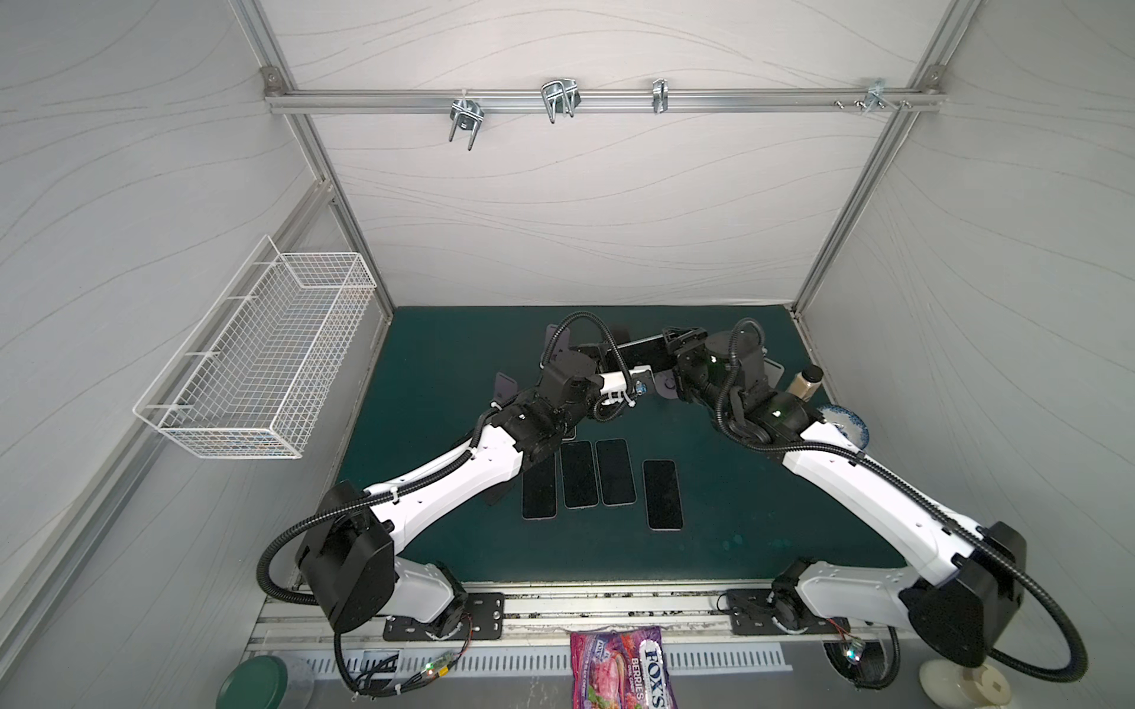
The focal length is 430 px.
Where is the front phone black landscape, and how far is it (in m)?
(579, 468), 0.930 m
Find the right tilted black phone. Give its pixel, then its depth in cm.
(664, 506), 87.4 cm
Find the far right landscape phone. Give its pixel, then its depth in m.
(616, 474), 0.917 m
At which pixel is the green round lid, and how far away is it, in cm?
(262, 681), 60.7 cm
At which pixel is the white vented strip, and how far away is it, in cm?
(354, 661), 71.3 cm
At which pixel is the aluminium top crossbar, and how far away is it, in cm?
(827, 100), 82.1 cm
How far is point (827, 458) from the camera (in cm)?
49.5
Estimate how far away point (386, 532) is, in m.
0.418
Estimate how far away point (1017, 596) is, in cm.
43.8
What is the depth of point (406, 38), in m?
0.765
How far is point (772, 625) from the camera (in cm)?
74.1
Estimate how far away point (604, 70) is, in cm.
80.6
